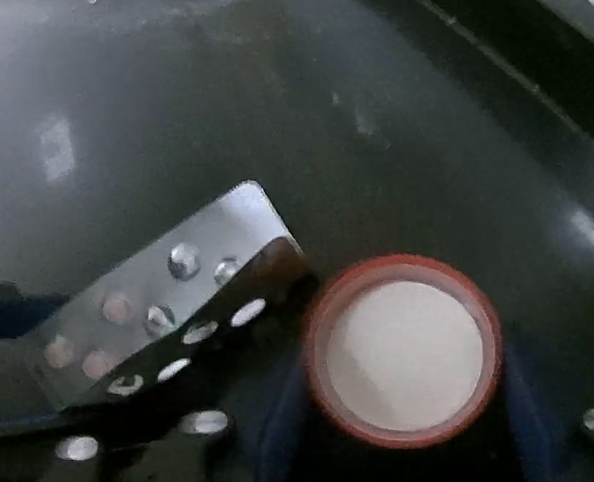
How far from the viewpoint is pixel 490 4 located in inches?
5.75

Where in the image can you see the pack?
(161, 302)

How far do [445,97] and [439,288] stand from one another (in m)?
0.08

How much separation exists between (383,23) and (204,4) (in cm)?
10.2

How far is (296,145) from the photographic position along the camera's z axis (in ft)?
0.53

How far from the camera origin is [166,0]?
0.23m

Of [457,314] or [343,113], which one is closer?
[457,314]

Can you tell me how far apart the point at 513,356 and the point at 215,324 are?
81mm

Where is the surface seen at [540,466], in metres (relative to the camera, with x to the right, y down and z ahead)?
(0.044, 0.045, 0.069)

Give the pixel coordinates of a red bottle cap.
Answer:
(404, 349)

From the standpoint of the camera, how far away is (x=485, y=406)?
0.367 feet

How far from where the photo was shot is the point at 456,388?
10.5 centimetres

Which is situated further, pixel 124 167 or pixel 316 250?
pixel 124 167

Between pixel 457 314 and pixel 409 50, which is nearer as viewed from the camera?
pixel 457 314

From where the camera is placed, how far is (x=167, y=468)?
0.07m

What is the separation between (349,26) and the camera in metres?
0.18

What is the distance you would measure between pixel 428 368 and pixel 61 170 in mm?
176

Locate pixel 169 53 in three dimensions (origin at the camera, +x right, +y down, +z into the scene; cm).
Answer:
(-6.7, -8.9, 20.3)

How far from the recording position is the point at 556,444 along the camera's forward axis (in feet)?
0.22
